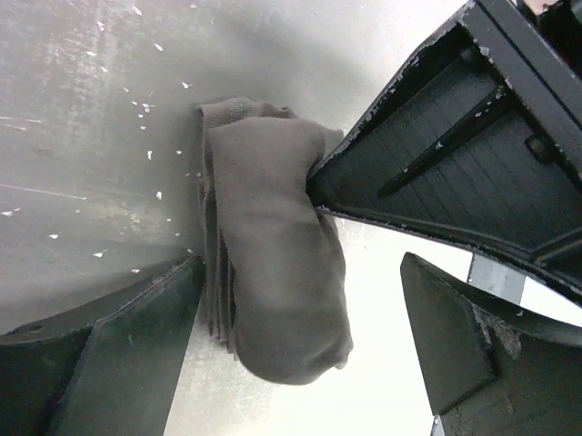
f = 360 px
Need depth of the underwear at (274, 273) from the camera.
[A] 5.7 cm
[B] 12.2 cm
[C] 2.7 cm
[B]
Length of the underwear at (274, 273) (longest side)?
[A] 25.4 cm
[B] 16.7 cm
[C] 11.0 cm
[C]
Looking at the picture, what's the actual width of the underwear at (274, 273)?
[A] 0.7 cm
[B] 2.9 cm
[C] 5.8 cm
[D] 1.4 cm
[C]
